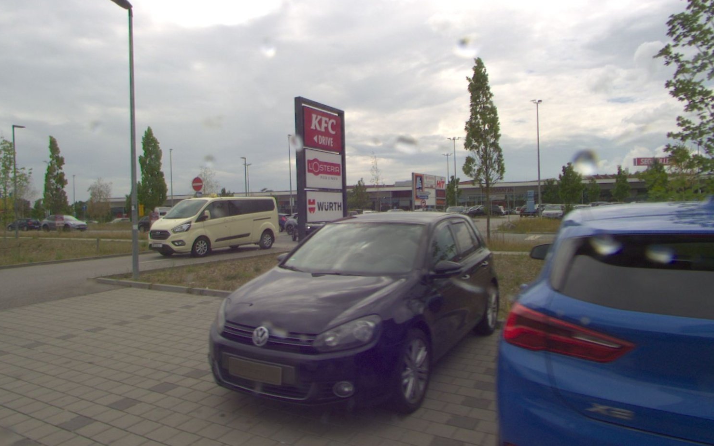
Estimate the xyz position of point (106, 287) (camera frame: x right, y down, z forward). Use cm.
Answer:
(-512, 126, 939)

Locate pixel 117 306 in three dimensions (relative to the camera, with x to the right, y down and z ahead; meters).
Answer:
(-3.97, 1.33, 7.64)

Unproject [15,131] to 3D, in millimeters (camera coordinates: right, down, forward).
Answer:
(-22260, -5749, 29554)

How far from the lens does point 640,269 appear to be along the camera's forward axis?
2.11 metres

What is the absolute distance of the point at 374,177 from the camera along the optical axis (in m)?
44.4

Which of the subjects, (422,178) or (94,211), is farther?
(94,211)

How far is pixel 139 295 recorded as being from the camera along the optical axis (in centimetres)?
860

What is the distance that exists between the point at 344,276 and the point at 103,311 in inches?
197

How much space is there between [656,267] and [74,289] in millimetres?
10056

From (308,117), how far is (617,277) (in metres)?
11.9

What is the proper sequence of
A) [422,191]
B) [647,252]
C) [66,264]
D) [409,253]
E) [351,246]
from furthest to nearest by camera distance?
1. [422,191]
2. [66,264]
3. [409,253]
4. [351,246]
5. [647,252]

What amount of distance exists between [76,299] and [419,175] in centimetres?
3691

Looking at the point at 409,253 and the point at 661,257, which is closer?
the point at 661,257

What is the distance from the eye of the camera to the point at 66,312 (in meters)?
7.08

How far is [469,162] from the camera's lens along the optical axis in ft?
61.4

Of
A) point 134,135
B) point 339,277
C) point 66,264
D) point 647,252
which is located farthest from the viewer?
point 66,264

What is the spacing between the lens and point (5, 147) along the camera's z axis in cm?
2188

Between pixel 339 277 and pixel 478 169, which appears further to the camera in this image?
pixel 478 169

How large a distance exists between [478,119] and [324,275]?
52.4 ft

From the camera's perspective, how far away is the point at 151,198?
28.9 metres

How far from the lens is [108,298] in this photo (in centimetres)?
824

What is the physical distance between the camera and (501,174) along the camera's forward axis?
18.6 meters

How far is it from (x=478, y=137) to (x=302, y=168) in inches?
329
